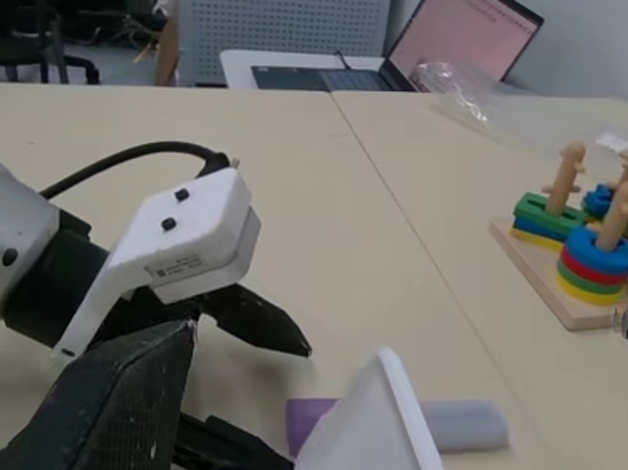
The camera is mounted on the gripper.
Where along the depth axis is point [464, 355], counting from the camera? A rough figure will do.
Its depth is about 0.40 m.

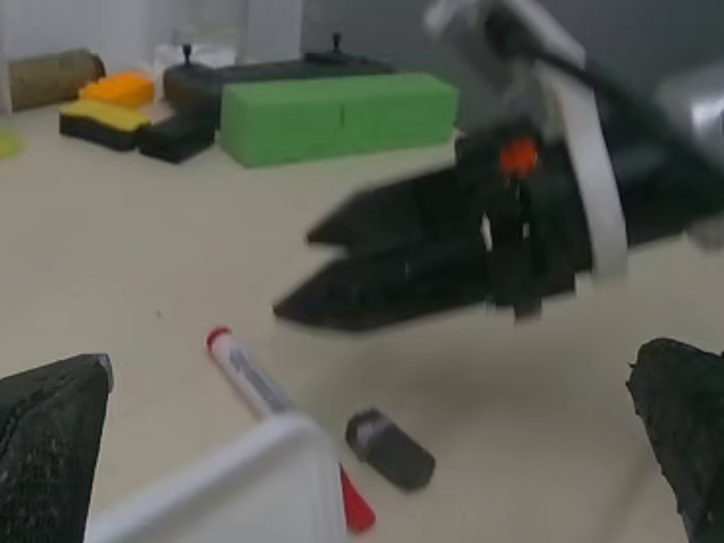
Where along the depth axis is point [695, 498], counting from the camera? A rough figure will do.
Its depth is about 0.09 m.

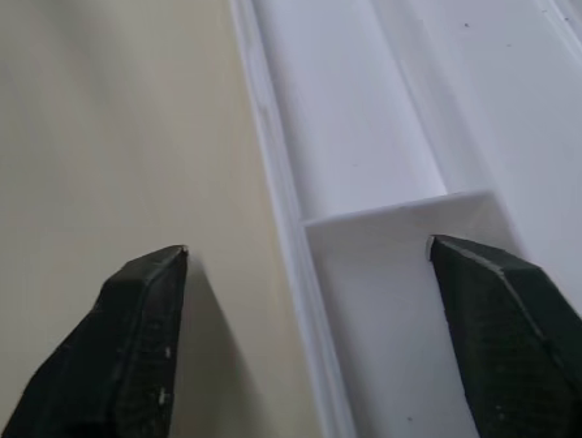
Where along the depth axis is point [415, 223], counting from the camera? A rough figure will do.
Its depth is about 0.11 m.

